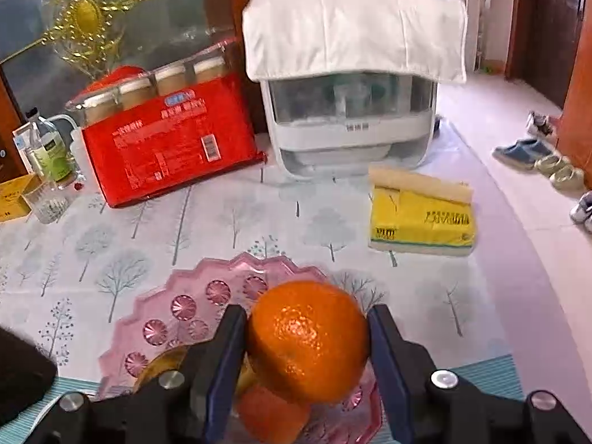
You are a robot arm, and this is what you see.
Should the operator aim the camera further left or right to push the yellow tissue pack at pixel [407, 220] out of the frame sooner?
Left
Going by the picture, should the yellow tissue pack be shifted left or right to make it less off-centre?
Left
